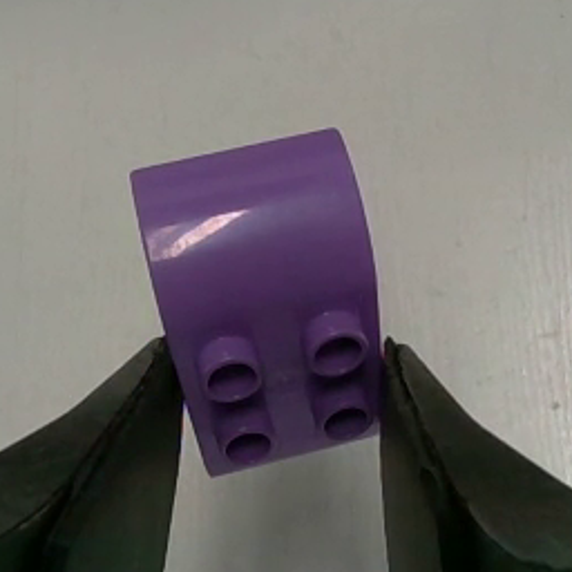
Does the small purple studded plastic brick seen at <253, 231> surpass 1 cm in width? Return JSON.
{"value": true}
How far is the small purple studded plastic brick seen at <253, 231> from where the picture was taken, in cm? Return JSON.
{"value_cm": 12.1}
